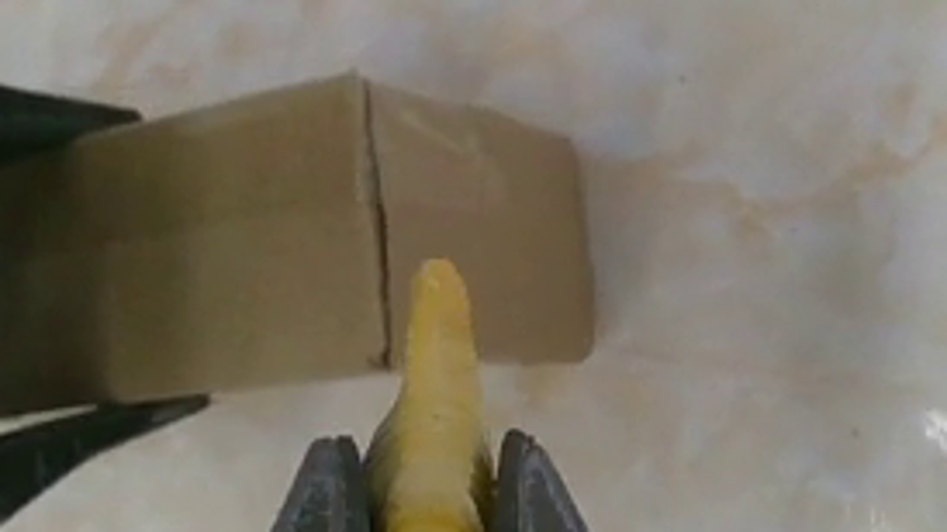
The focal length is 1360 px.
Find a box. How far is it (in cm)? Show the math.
Location: (233, 247)
Edge pixels: (153, 122), (183, 390)
Size in the image = sqrt((183 - 153)**2 + (390 - 122)**2) = 270 px
Physical size ~ 5.0 cm
Depth = focal length * physical size / size in the image = 1360 * 5.0 / 270 = 25.2 cm
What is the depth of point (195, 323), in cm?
24.6
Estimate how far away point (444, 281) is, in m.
0.176
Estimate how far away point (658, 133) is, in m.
0.310
